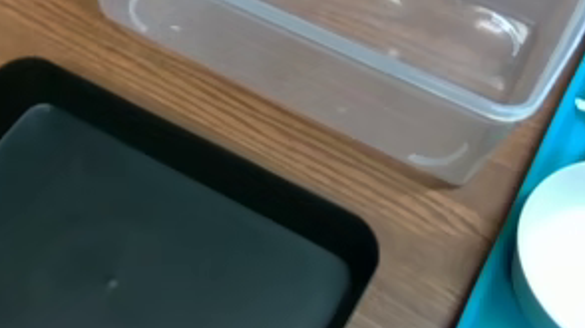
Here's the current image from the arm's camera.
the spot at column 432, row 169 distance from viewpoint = 421 mm
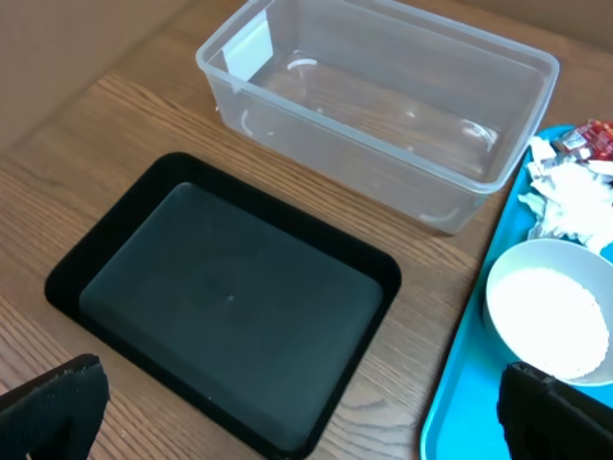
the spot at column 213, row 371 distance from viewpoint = 357 mm
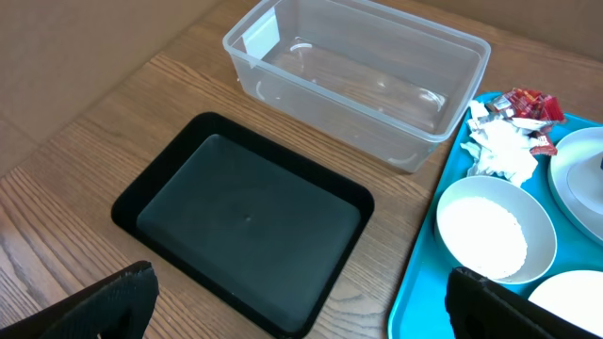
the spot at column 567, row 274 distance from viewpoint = 322 mm
